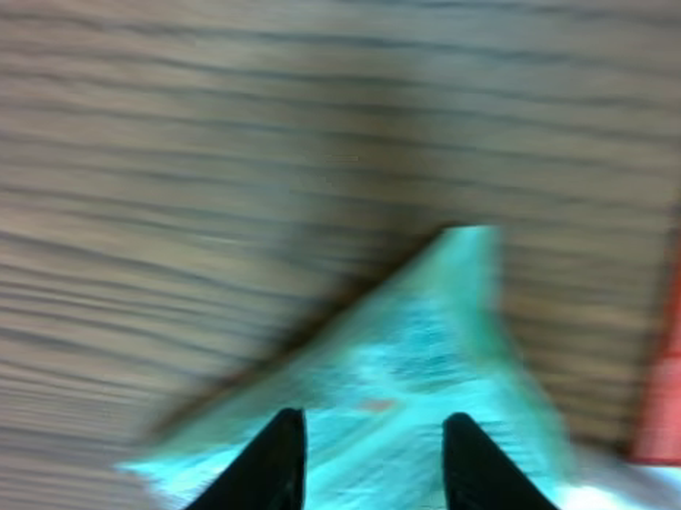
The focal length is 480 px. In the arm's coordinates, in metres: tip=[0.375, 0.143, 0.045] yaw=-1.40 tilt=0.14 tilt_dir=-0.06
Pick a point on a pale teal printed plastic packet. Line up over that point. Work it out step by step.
Pale teal printed plastic packet: pixel (409, 363)
Going straight down, the gripper lands at: (374, 341)
Offset right in the image ≈ 0.011 m
Offset up in the image ≈ -0.006 m
Image right, in the arm's axes = (cos(yaw), sin(yaw)) = (cos(-1.40), sin(-1.40)) = (0.170, -0.985)
Image up, in the arm's axes = (-sin(yaw), cos(yaw)) = (0.985, 0.170)
Move = offset right * image right + offset up * image up = 0.011 * (0.170, -0.985) + (-0.006) * (0.985, 0.170) = (-0.004, -0.012) m
Target = tip + move = (0.375, 0.143) + (-0.004, -0.012) = (0.371, 0.131) m
Distance to move = sqrt((-0.004)^2 + (-0.012)^2) = 0.013 m
Lined up already (within 0.02 m)? 0.013 < 0.02, so yes
